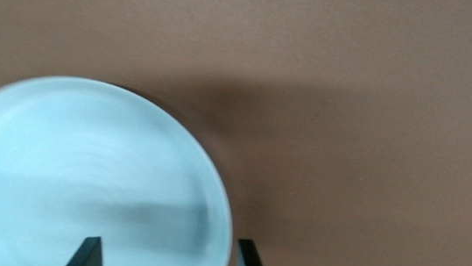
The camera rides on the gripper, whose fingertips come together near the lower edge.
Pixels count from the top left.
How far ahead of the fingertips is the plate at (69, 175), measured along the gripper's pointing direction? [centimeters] Close to 5.3 centimetres.
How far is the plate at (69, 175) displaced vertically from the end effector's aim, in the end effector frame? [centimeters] You need 2.7 centimetres up.
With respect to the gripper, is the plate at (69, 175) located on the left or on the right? Pretty sure it's left.
